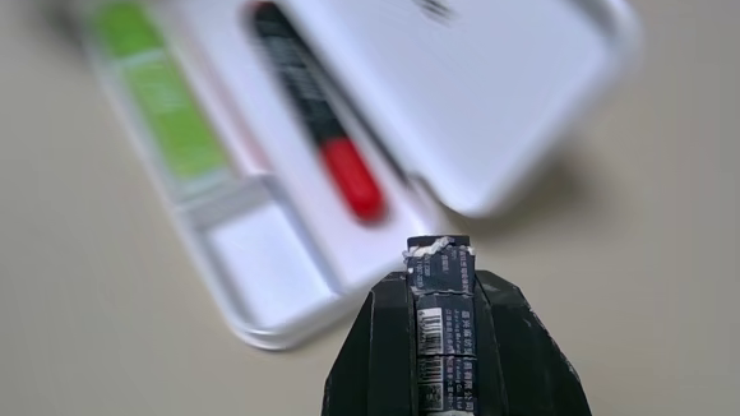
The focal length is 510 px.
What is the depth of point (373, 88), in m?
0.21
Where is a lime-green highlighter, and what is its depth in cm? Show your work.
Position in the image: (197, 166)
Edge pixels: (136, 107), (187, 82)
Span in pixels = √((187 - 136)² + (107 - 82)²) = 57 px
Physical span ≈ 2.3 cm
Distance = focal length × physical span / span in pixels = 510 × 2.3 / 57 = 20.6 cm
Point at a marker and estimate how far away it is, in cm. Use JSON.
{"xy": [352, 178], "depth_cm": 19.5}
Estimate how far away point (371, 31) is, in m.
0.21
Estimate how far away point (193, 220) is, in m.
0.19
